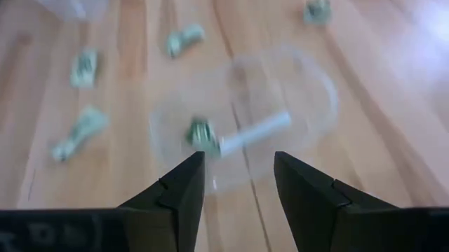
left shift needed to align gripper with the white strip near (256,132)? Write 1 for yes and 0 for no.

0

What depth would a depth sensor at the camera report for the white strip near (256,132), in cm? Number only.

21.9

